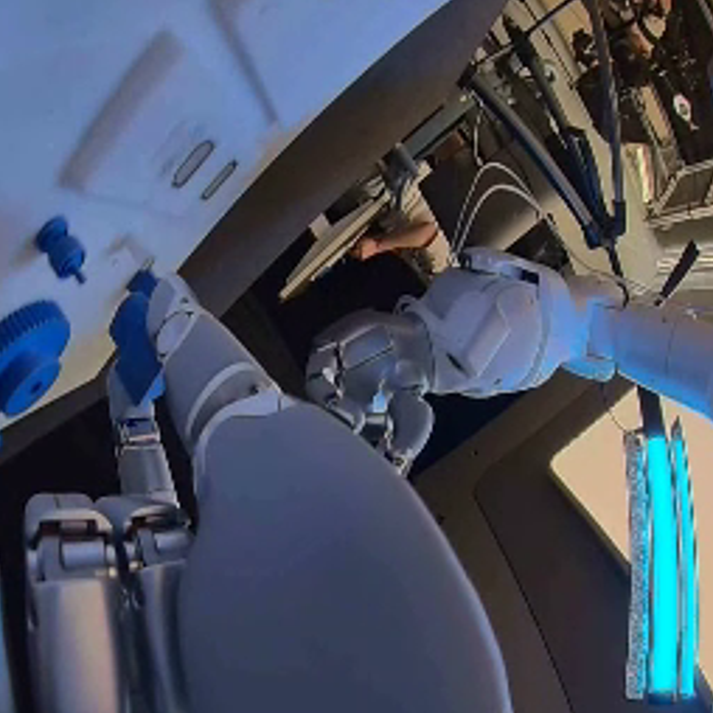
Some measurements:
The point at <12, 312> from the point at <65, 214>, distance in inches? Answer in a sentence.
As the crow flies, the point at <12, 312> to the point at <65, 214> is 1.7 inches.
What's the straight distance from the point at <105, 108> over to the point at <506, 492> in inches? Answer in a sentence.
The estimated distance from the point at <506, 492> to the point at <105, 108> is 99.5 inches.
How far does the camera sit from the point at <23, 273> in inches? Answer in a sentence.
The z-distance from the camera to the point at <23, 273> is 4.1 inches.
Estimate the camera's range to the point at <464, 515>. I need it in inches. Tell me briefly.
The camera depth at the point at <464, 515> is 91.8 inches.
